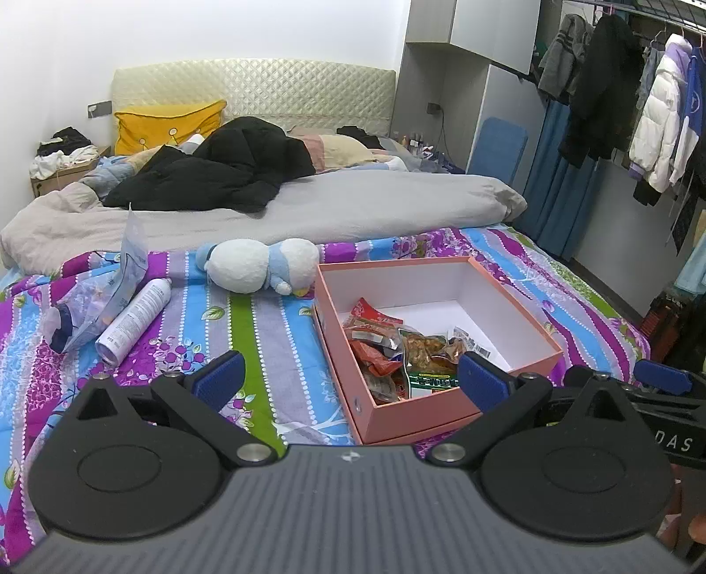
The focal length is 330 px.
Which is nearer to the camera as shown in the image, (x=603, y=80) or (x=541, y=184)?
(x=603, y=80)

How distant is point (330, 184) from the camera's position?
1070 millimetres

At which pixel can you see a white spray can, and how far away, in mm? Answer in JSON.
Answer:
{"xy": [134, 319], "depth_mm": 490}

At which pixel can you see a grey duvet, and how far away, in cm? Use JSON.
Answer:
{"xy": [308, 207], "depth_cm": 93.8}

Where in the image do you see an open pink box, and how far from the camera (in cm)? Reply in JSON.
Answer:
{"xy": [507, 300], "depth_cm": 57.6}

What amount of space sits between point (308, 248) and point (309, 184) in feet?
1.60

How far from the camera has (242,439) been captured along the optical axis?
0.210ft

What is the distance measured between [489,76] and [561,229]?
4.190 feet

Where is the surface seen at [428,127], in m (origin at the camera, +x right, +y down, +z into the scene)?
(0.555, -1.105, 2.220)

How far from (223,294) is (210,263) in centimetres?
7.3

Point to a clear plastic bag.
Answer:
(102, 300)

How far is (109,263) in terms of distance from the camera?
1.959ft

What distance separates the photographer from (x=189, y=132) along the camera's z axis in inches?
59.29

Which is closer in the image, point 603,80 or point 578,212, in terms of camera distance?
point 603,80

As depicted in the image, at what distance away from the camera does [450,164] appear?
209.3 centimetres

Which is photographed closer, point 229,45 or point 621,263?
point 229,45

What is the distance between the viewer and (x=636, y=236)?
5.512ft

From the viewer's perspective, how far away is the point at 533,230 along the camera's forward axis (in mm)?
2434

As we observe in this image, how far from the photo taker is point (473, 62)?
1.75m

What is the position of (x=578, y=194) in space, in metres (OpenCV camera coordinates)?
(1.663, -0.618, 1.980)

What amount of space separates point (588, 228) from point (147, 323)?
272.6cm
